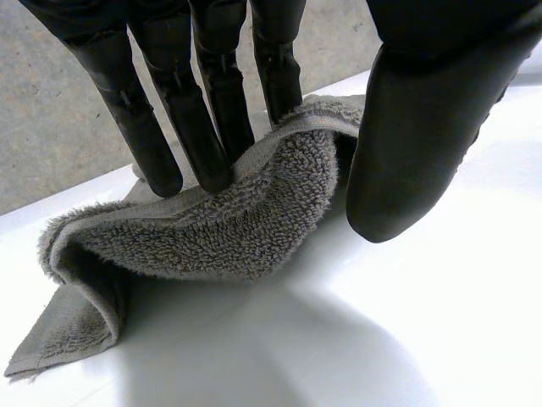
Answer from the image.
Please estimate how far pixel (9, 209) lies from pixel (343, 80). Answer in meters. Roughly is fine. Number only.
0.74
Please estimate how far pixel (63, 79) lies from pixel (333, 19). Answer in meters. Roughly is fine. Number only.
0.59
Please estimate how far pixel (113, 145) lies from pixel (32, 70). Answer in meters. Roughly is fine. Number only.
0.16
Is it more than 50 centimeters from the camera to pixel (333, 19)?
yes
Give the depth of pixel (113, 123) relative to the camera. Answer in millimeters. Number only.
609
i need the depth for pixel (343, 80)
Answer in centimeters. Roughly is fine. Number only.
81
